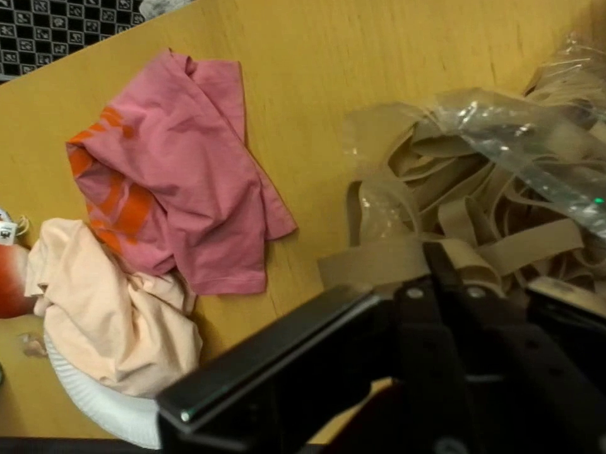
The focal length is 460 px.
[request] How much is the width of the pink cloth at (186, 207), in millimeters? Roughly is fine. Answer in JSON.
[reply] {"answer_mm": 160}
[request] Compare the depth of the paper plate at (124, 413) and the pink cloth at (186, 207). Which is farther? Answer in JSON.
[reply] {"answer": "paper plate"}
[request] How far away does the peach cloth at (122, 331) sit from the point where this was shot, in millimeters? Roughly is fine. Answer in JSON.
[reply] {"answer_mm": 433}
